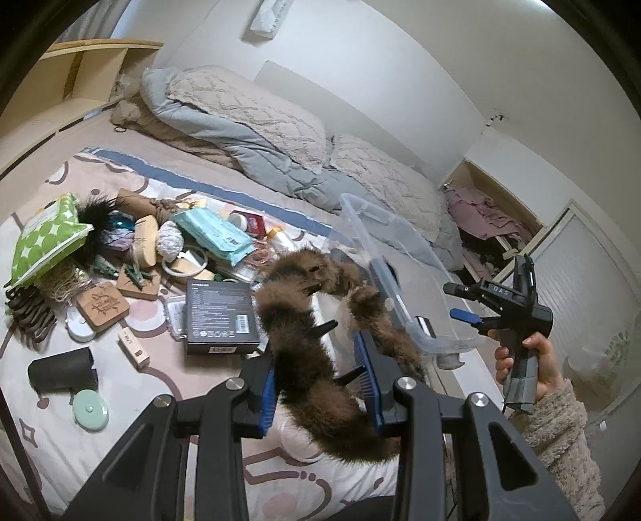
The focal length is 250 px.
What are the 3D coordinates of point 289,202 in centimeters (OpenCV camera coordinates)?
(-10.0, -24.7, 81.6)

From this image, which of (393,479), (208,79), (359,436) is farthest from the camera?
(208,79)

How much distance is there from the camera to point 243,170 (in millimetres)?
774

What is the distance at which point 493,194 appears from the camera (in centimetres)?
130.3

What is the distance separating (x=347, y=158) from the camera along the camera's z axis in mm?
950

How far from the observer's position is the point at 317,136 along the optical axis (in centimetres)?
85.1

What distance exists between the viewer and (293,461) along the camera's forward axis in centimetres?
26.3

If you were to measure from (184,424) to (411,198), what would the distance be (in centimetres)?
122.0

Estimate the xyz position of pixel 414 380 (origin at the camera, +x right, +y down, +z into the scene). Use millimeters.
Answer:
(35, 38, 78)

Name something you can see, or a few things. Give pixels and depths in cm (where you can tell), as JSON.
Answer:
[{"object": "black box", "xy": [220, 317], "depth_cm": 30.7}, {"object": "black tube", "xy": [62, 369]}, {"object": "duvet", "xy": [248, 120], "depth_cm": 70.7}, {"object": "clear plastic bin", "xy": [385, 237]}, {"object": "green dotted pouch", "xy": [44, 237]}, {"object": "teal wipes pack", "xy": [212, 233], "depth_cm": 37.8}]

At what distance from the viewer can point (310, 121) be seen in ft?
2.807

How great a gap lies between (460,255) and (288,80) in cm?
131.3

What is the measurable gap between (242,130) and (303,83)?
0.563m

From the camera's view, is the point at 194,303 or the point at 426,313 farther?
the point at 426,313

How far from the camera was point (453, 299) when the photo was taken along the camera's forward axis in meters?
0.486

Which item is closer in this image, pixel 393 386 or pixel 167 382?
pixel 393 386

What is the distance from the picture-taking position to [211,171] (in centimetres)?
68.3

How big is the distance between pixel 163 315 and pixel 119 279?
3.76 inches
